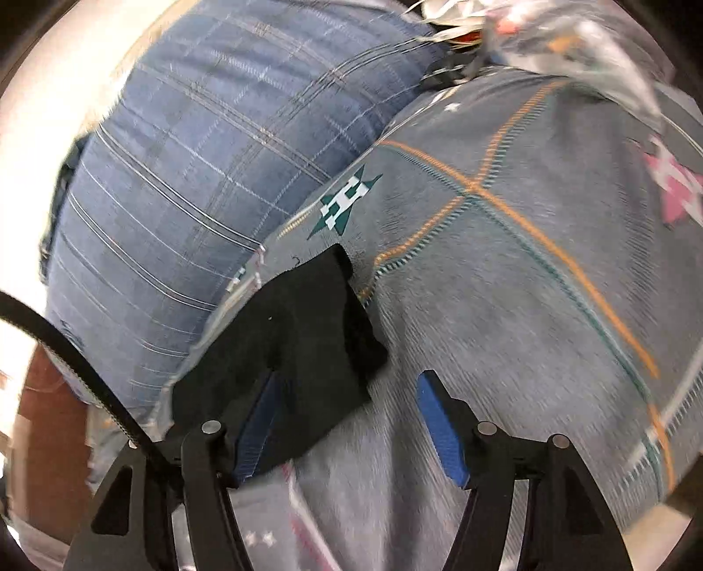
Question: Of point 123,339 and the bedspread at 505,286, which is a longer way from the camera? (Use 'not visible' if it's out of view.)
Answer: point 123,339

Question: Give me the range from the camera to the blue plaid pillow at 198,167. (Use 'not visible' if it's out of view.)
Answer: 332 millimeters

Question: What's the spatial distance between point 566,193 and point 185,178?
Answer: 462 millimeters

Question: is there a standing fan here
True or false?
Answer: false

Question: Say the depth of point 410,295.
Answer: 154 millimeters

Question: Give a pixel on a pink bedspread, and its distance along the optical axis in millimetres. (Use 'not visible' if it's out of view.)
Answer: not visible

